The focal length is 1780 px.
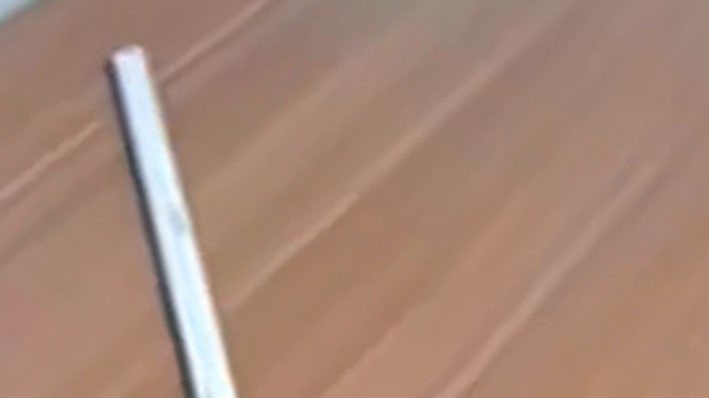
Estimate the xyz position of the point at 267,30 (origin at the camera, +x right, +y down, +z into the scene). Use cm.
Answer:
(-6.1, -12.0, 127.0)

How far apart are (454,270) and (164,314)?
0.540 feet

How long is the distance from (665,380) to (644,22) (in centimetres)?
40.3

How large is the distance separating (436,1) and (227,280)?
356 millimetres

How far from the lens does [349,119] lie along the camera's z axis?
1176mm

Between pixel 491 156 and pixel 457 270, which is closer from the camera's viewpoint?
pixel 457 270

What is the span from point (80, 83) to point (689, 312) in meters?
0.46

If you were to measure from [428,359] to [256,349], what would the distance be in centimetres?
9.4

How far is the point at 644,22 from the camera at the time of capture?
1247mm

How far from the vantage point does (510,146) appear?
1.13 m

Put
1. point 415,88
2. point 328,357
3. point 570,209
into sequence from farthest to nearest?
point 415,88 → point 570,209 → point 328,357

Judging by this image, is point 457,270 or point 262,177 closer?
point 457,270

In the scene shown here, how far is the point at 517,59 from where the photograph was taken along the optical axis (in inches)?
48.42

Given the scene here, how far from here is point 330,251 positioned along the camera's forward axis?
1.04m

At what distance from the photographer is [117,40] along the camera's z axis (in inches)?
49.26

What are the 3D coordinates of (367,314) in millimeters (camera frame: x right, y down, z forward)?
(7, 64, 980)

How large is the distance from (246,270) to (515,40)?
1.025 feet

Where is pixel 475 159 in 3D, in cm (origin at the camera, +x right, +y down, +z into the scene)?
(7.7, -2.5, 112.6)

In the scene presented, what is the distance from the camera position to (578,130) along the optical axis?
1142 millimetres

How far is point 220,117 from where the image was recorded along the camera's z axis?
117.4 cm

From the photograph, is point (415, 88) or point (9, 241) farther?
point (415, 88)

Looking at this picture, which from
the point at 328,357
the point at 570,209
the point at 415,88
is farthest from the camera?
the point at 415,88

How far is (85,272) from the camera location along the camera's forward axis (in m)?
1.04
